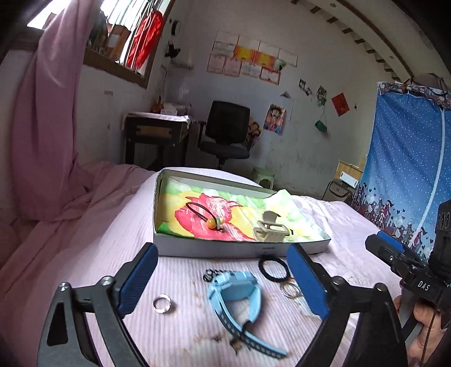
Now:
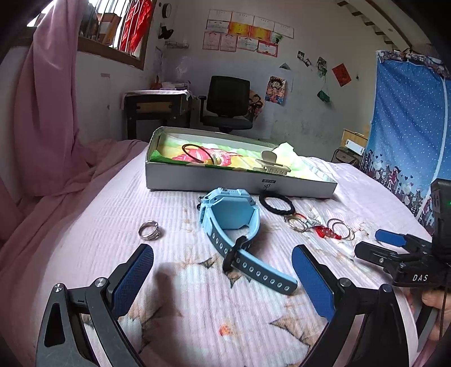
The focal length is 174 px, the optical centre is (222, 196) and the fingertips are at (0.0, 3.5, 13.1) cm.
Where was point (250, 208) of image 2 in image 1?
[253, 286]
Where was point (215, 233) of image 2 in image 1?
[224, 315]
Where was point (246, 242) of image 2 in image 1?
[250, 325]
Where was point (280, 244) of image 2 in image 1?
[275, 316]
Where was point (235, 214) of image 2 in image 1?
[239, 291]
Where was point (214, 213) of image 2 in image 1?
[222, 297]
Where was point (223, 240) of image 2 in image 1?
[231, 323]
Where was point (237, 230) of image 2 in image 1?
[239, 301]
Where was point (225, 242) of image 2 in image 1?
[233, 324]
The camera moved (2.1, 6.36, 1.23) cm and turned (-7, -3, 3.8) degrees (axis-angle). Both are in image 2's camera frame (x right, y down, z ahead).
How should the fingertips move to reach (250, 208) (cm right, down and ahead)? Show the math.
In image 1: (253, 286)
Lens distortion: too large to triangulate
Depth ≈ 16.4 cm
Right of the camera = (x - centre x) · depth / focal length = (250 - 222) · 16.4 / 174 = 2.6 cm
Down from the camera = (y - centre y) · depth / focal length = (208 - 196) · 16.4 / 174 = 1.1 cm
From the fingertips = (right, down, depth) - fingertips = (2.6, 1.1, 16.4) - (0.0, 3.5, 13.1) = (2.6, -2.4, 3.3) cm
If I closed now, would that point be between the fingertips? no
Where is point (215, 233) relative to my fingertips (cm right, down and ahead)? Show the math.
In image 1: (224, 315)
Lens distortion: too large to triangulate
Depth ≈ 13.3 cm
Right of the camera = (x - centre x) · depth / focal length = (215 - 222) · 13.3 / 174 = -0.5 cm
Down from the camera = (y - centre y) · depth / focal length = (233 - 196) · 13.3 / 174 = 2.8 cm
From the fingertips = (right, down, depth) - fingertips = (-0.5, 2.8, 13.3) - (0.0, 3.5, 13.1) = (-0.5, -0.7, 0.2) cm
If I closed now, would that point be between the fingertips? yes
